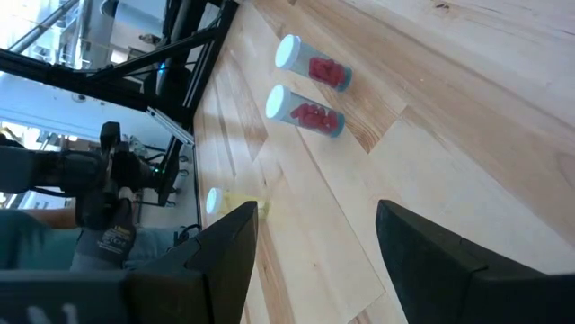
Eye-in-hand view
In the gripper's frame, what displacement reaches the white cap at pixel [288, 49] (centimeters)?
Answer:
left: 1 cm, then up: 6 cm, then forward: 13 cm
